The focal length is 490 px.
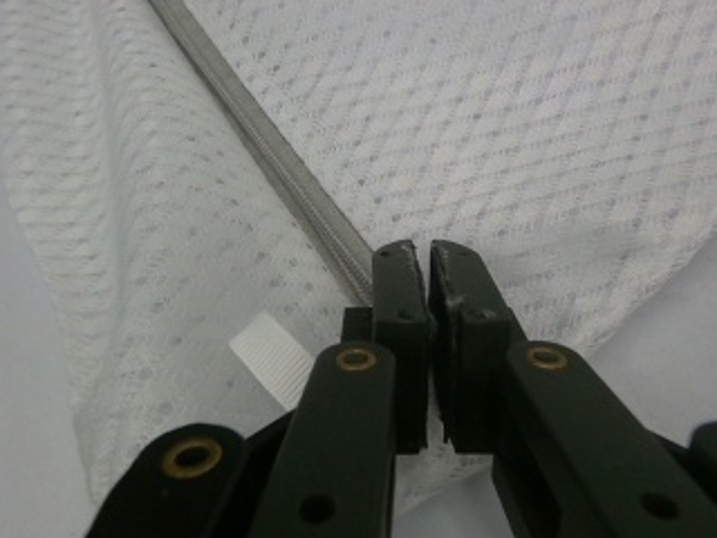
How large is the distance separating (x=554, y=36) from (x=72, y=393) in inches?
6.23

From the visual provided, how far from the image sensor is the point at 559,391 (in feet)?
0.20

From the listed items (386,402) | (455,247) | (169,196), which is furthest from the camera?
(169,196)

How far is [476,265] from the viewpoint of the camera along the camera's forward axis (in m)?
0.09

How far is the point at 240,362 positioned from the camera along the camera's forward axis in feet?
0.33

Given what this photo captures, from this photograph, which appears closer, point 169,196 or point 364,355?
point 364,355

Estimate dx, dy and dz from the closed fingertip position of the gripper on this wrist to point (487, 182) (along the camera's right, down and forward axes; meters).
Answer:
(0.016, -0.031, 0.011)

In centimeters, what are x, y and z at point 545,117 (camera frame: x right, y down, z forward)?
(5.0, -4.0, 12.6)

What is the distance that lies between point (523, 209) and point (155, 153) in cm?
9.4

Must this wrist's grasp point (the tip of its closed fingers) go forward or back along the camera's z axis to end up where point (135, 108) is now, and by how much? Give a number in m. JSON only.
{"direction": "forward", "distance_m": 0.030}

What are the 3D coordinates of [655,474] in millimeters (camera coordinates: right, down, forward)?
(31, 21, 48)

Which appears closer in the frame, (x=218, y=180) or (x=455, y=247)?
(x=455, y=247)

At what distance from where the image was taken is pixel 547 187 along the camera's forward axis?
0.384 feet

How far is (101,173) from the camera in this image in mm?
142

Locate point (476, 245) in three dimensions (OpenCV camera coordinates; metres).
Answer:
(0.028, -0.006, 0.113)

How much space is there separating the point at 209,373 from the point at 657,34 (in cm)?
14.1

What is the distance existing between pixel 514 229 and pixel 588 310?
1.07 inches

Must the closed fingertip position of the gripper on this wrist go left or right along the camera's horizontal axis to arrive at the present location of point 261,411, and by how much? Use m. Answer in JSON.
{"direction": "left", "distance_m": 0.036}

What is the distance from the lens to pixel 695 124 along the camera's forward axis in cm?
11.4

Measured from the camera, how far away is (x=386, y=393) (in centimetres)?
6.3

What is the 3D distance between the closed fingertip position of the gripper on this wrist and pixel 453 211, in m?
0.03

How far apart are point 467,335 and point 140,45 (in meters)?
0.15

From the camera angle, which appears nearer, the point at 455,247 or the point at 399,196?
the point at 455,247

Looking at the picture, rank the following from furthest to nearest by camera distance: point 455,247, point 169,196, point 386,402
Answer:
1. point 169,196
2. point 455,247
3. point 386,402

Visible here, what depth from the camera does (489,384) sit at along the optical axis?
0.242ft

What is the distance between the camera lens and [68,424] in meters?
0.13

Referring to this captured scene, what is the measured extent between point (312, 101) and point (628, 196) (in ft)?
0.30
